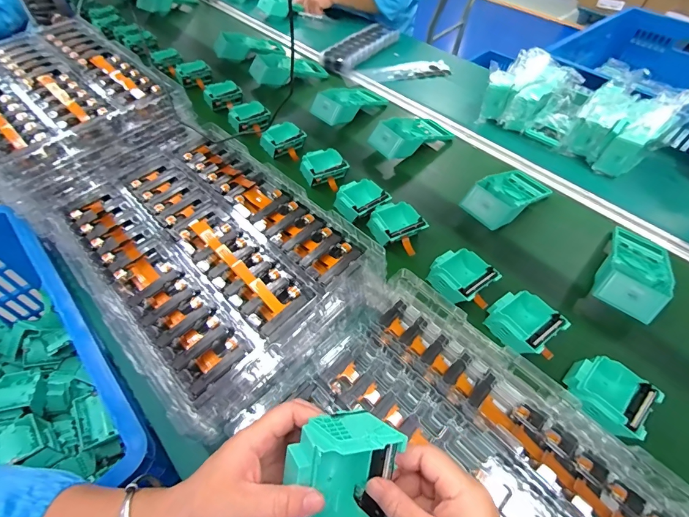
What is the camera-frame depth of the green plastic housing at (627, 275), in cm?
53.8
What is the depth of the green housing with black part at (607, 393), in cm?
41.7
